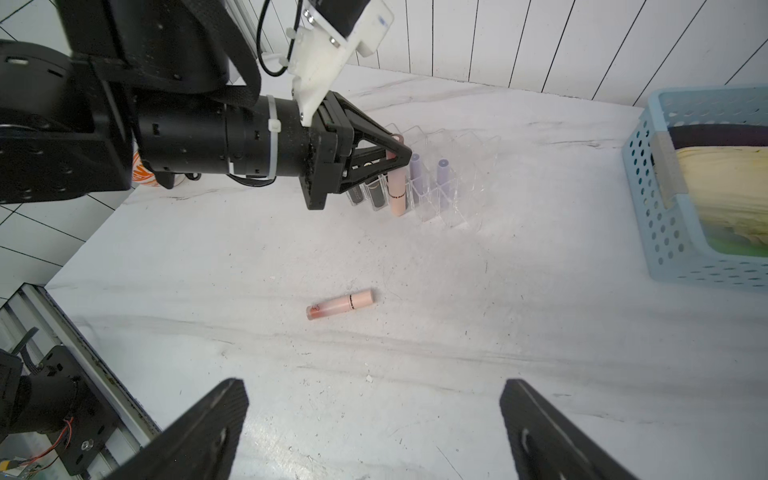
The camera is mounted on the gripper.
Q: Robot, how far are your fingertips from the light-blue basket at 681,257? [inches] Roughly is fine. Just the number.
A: 15
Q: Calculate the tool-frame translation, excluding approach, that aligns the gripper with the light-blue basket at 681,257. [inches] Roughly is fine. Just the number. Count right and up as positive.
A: [13, -2]
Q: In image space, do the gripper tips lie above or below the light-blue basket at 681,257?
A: below
